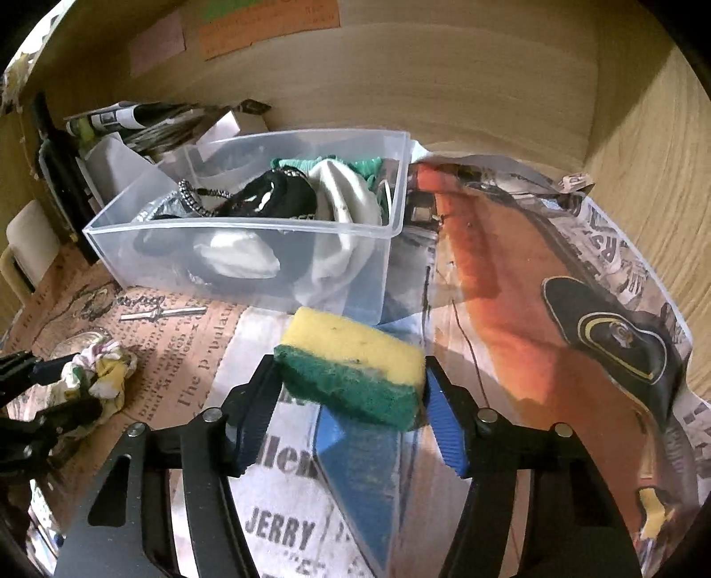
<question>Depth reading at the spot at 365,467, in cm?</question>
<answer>10.1 cm</answer>
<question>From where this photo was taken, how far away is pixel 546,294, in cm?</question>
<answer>16.2 cm</answer>
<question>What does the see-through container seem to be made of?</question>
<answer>It seems to be made of clear plastic.</answer>
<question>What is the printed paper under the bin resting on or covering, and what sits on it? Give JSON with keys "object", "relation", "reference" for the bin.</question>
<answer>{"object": "clear bin", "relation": "on", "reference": "printed paper"}</answer>
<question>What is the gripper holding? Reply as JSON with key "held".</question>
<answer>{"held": "yellow and green sponge"}</answer>
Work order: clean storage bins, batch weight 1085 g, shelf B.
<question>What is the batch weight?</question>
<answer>1085 g</answer>
